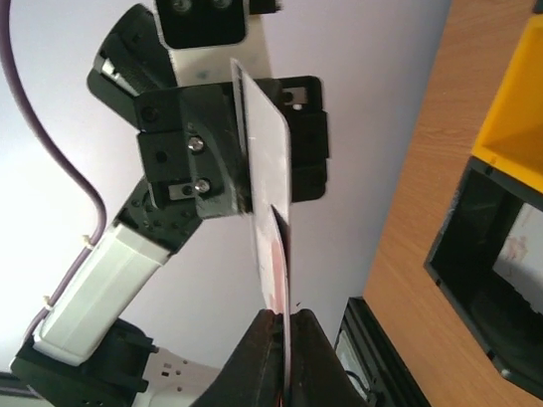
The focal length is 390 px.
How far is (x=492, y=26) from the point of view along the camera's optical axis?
47.5 centimetres

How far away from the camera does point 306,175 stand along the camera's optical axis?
0.207m

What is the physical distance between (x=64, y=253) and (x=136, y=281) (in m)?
0.484

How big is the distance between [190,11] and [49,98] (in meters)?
0.611

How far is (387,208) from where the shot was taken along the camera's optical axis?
0.760 m

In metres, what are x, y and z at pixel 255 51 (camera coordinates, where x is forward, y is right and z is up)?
(0.194, -0.008, 0.077)

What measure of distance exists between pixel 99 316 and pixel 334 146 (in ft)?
1.645

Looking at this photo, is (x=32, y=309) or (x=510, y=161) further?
(x=32, y=309)

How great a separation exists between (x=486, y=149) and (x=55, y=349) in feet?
1.406

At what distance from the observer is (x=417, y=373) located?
498 millimetres

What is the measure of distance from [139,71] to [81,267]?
7.29 inches

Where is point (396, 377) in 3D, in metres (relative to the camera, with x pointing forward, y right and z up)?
(0.534, 0.172, -0.239)

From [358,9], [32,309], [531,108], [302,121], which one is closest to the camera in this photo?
[302,121]

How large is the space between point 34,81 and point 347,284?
0.682 m

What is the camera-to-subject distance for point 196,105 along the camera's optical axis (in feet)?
0.558

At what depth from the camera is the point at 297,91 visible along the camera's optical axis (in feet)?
0.682

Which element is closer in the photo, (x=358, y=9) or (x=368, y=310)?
(x=358, y=9)

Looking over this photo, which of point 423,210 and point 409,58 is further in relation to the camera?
point 409,58

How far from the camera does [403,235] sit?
0.612 meters

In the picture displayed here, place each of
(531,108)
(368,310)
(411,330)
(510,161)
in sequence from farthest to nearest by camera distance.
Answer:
1. (368,310)
2. (411,330)
3. (531,108)
4. (510,161)

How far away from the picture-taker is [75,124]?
26.77 inches

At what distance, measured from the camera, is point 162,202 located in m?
0.218

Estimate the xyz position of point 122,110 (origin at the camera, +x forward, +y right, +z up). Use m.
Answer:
(0.275, -0.105, 0.065)
